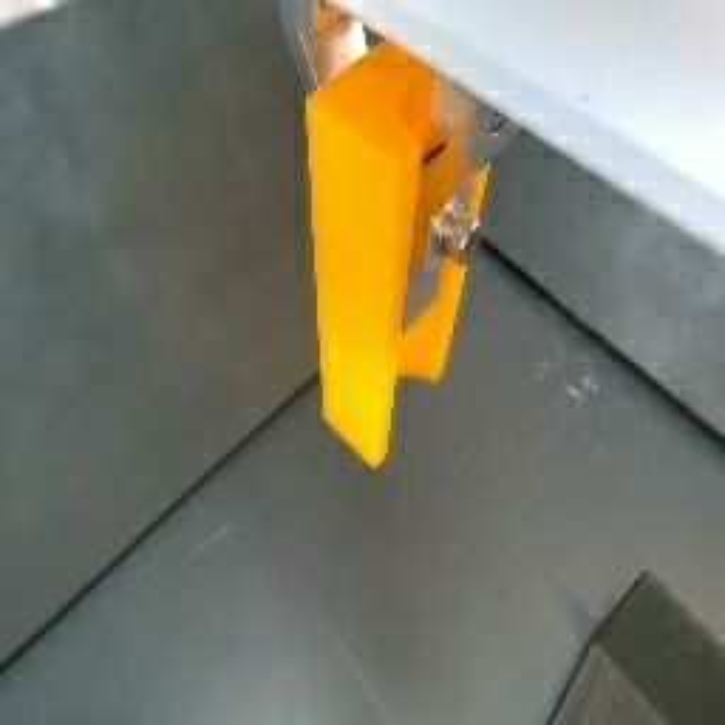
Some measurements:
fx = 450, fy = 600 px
Input: Depth check: which is nearer the camera, point 655,618 or point 395,281?
(A) point 395,281
(B) point 655,618
Output: A
Input: For this image, is point 480,363 less than 20 cm away from the camera?
(A) Yes
(B) No
Output: B
Input: distance between point 613,618 and point 395,281?
(A) 5 cm
(B) 21 cm
(C) 8 cm
(D) 13 cm
Output: B
